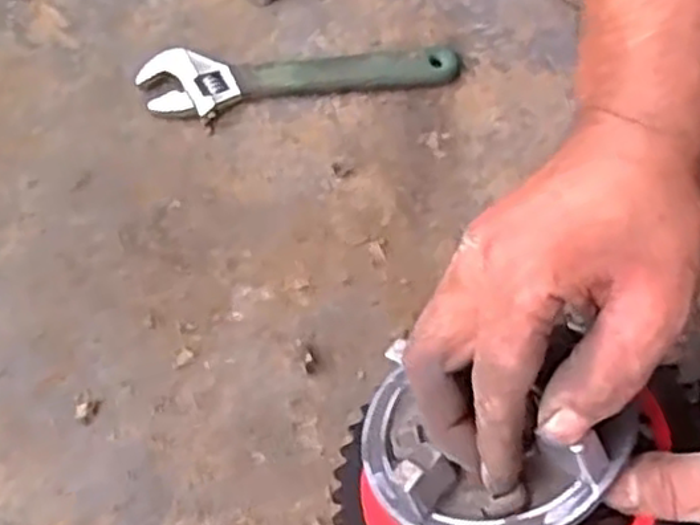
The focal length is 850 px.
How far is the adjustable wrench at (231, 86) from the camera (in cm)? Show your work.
Opposite edges: (134, 86), (456, 82)
Real size across the line of sight: about 20.3 cm
Size in the image = sqrt((456 - 134)^2 + (86 - 82)^2) = 322 px
Depth = focal length * real size / size in the image = 850 * 20.3 / 322 = 53.6 cm
